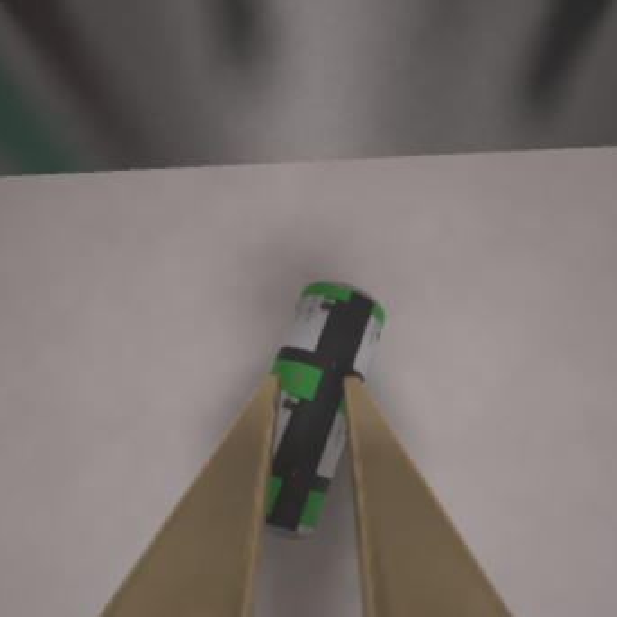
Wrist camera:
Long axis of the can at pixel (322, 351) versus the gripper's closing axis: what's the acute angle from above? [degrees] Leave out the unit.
71
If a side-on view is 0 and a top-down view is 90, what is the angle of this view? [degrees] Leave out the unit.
67
